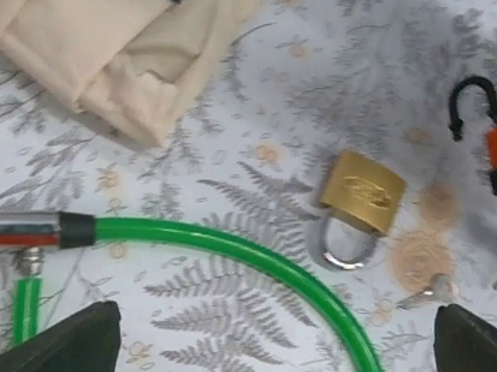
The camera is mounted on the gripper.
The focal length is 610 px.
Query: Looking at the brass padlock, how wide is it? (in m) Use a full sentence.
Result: Edge to edge, the brass padlock spans 0.046 metres.
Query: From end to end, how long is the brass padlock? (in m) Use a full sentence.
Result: Tip to tip, the brass padlock measures about 0.069 metres.
